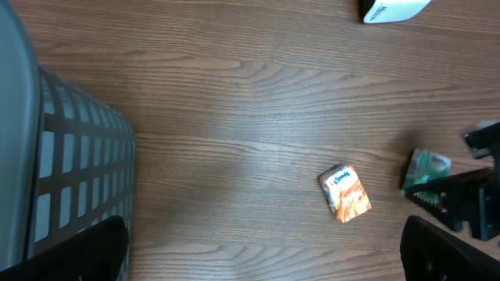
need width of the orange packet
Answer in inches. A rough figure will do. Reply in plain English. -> The orange packet has a width of 2 in.
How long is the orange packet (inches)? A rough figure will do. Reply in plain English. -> The longest side of the orange packet is approximately 3 in.
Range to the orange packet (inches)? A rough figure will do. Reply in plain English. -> From where the picture was taken, the orange packet is about 15 in away.
